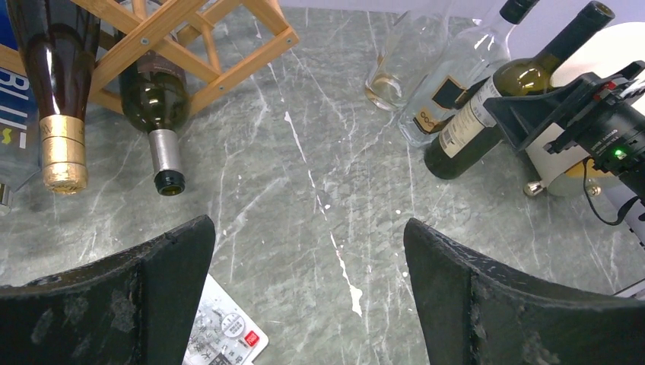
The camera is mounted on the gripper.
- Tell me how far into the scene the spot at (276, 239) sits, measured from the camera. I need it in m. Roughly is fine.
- 0.43 m
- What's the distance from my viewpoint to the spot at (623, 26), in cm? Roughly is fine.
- 48 cm
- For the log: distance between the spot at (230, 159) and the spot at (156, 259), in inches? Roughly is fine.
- 15 in
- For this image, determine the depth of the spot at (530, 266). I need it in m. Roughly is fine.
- 0.52 m
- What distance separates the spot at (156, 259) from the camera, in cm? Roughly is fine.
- 10 cm
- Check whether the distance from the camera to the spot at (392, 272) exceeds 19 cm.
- Yes
